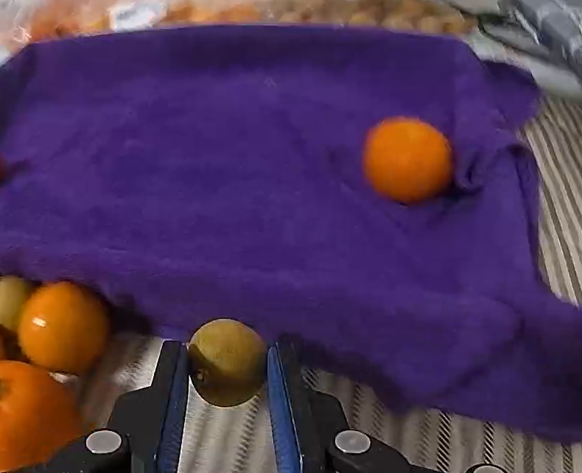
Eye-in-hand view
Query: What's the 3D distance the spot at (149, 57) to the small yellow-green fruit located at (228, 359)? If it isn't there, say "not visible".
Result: 0.255 meters
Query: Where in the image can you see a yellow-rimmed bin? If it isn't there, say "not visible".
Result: not visible
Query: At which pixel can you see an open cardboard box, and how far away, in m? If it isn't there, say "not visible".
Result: not visible
